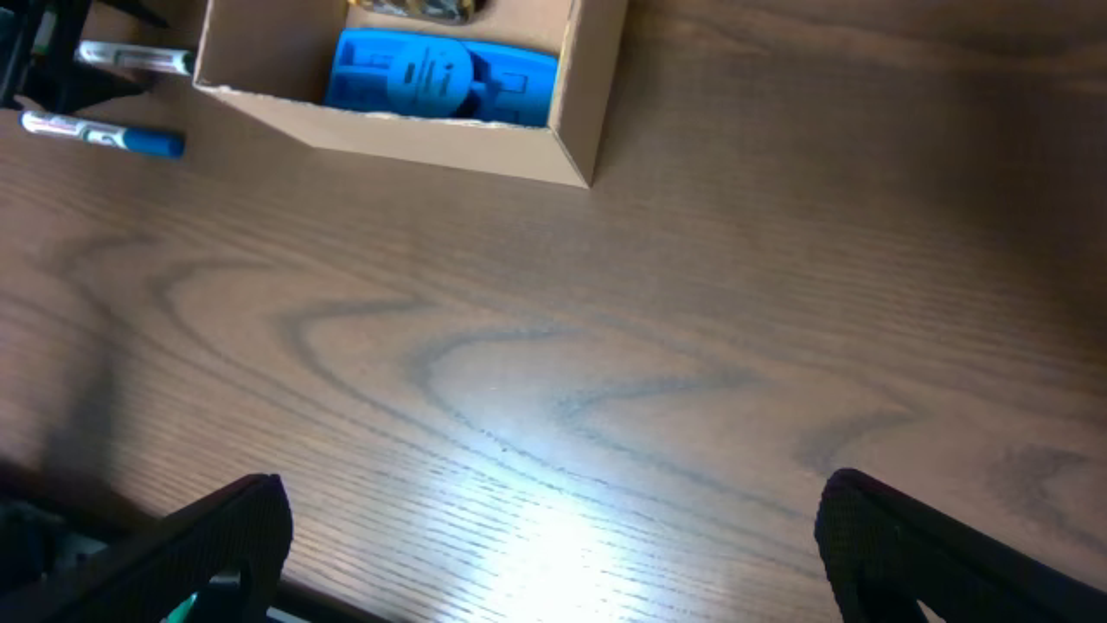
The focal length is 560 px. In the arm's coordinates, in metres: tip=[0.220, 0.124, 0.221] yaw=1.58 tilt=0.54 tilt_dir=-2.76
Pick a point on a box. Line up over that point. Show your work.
Box: pixel (270, 40)
Where the gripper would land: (636, 398)
Offset right in the image ≈ -0.202 m
Offset up in the image ≈ 0.202 m
Image right, in the arm's axes = (cos(yaw), sin(yaw)) = (cos(1.58), sin(1.58)) = (-0.009, 1.000)
Image up, in the arm's axes = (-sin(yaw), cos(yaw)) = (-1.000, -0.009)
Move = offset right × image right + offset up × image up = -0.202 × (-0.009, 1.000) + 0.202 × (-1.000, -0.009) = (-0.200, -0.204) m
Target = tip + move = (0.220, 0.124) + (-0.200, -0.204) = (0.020, -0.080) m
Length of the move = √((-0.200)² + (-0.204)²) = 0.286 m
Lined up before the move (within 0.02 m)? 0.286 ≥ 0.02, so no
